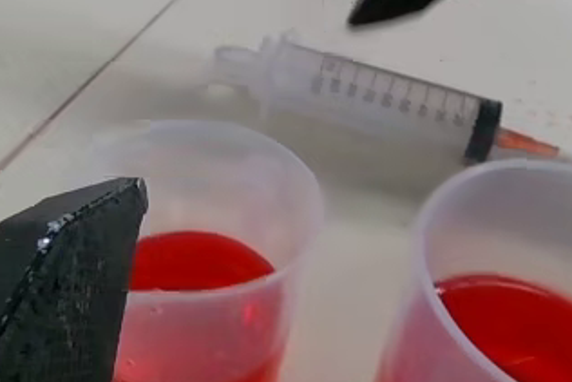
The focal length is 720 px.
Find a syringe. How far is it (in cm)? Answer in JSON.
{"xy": [294, 76], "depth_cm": 38.7}
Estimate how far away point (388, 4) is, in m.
0.305
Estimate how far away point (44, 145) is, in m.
0.340
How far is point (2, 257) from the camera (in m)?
0.070
